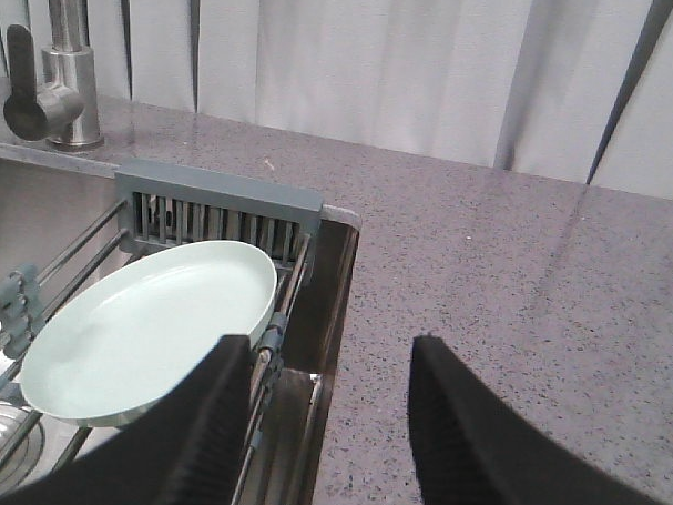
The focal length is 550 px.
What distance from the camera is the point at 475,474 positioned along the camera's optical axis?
0.08 m

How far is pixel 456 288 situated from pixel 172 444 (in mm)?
371

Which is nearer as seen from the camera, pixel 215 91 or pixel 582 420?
pixel 582 420

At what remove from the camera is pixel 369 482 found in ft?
0.89

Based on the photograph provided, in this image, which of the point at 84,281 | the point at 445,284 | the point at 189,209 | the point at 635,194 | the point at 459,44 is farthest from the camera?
the point at 635,194

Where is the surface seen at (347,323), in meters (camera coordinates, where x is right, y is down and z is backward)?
(0.008, 0.048, -0.374)

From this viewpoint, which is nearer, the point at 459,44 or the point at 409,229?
the point at 409,229

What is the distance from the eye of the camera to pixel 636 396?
1.151ft

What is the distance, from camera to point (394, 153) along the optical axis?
0.65 metres

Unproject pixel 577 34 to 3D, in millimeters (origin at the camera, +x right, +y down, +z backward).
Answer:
(253, -229, -574)

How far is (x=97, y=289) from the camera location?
0.45 metres

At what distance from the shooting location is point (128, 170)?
1.677 feet

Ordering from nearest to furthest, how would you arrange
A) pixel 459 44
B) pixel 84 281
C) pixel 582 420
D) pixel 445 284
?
pixel 582 420 → pixel 445 284 → pixel 84 281 → pixel 459 44

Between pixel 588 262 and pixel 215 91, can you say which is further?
pixel 215 91

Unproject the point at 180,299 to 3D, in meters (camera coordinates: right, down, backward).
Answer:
(-0.125, 0.037, -0.441)

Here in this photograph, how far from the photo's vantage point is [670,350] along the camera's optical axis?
0.40 m

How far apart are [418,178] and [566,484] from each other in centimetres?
54.8

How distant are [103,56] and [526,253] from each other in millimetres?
526

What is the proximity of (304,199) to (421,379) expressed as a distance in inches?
16.43

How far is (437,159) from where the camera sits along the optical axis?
0.66 m

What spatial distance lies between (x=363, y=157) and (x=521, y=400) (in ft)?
1.20

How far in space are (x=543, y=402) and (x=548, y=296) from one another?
122 millimetres

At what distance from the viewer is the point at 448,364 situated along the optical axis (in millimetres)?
102
